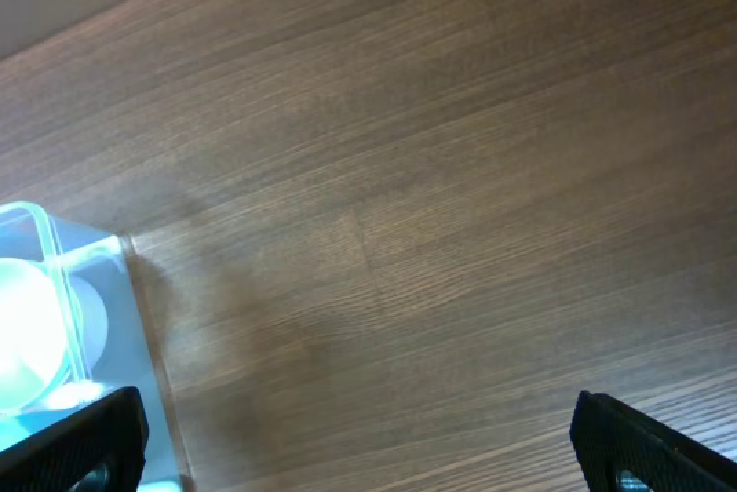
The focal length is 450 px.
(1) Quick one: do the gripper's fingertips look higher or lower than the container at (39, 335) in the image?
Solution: lower
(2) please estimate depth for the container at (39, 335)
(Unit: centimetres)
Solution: 39.2
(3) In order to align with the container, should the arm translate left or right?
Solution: left
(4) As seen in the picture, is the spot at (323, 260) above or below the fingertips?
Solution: above
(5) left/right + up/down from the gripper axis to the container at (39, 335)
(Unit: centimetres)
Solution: left 29.5, then down 16.3
